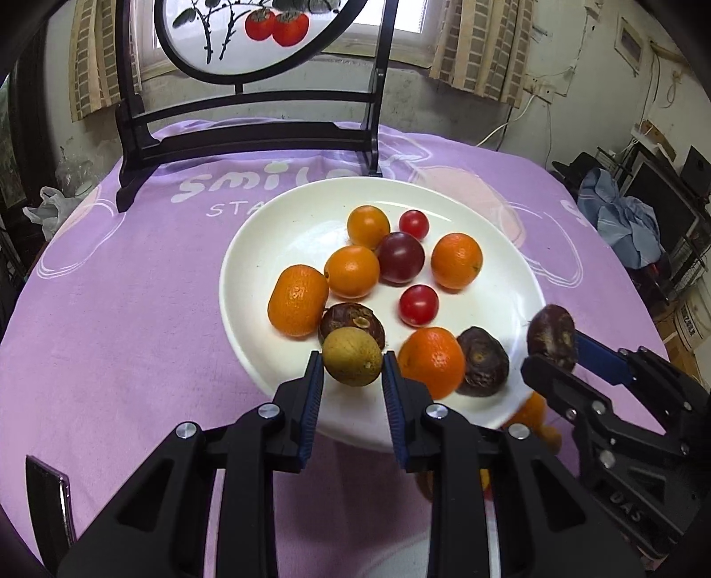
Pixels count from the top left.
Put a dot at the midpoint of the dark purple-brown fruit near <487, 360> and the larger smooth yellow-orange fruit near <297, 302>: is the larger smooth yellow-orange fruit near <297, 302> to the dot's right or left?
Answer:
left
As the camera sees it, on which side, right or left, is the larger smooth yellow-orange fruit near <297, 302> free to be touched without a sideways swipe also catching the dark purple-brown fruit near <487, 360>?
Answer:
left
